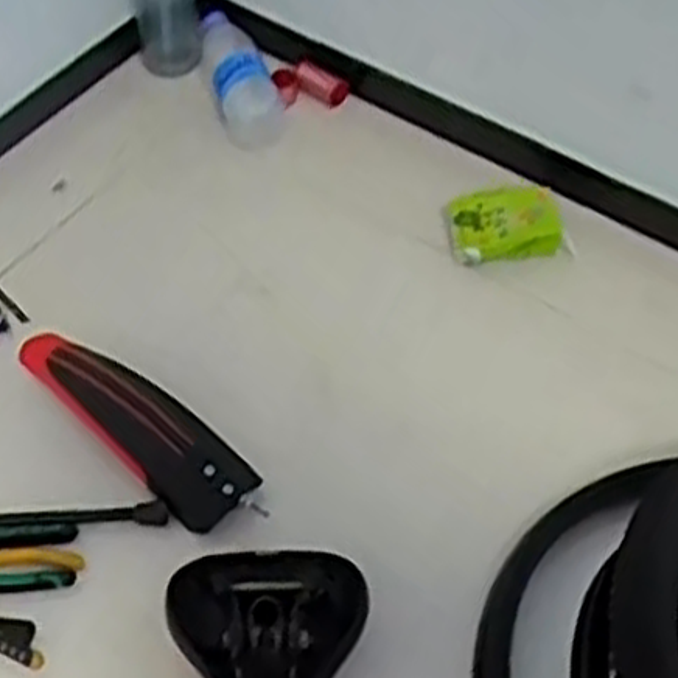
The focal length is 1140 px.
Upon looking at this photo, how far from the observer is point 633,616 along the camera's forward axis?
784 millimetres

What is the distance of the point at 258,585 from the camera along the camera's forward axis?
909 mm

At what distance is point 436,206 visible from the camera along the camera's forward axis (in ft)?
3.88

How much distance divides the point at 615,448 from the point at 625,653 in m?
0.35

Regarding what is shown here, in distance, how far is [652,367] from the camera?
1080 millimetres

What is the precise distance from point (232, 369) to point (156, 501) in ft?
0.54

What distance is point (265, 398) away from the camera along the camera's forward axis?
1.10 m

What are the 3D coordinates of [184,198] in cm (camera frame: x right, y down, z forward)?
(-15.5, -14.1, 113.6)

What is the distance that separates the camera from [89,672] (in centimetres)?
88.8

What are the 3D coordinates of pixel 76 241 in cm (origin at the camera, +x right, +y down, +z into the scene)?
(-26.9, -10.0, 115.3)

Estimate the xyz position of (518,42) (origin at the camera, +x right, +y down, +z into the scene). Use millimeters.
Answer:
(152, -252, 992)

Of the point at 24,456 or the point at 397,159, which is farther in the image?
the point at 397,159

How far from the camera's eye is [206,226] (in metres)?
1.10

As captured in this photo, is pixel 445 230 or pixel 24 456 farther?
pixel 445 230

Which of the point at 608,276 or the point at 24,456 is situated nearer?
the point at 24,456

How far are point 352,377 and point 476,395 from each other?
12.3 cm

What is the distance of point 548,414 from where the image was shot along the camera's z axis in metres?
1.11

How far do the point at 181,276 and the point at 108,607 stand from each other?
1.065 feet

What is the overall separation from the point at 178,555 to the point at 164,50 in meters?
0.59

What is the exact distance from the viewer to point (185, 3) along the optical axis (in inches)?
49.42

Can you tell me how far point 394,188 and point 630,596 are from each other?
530 mm
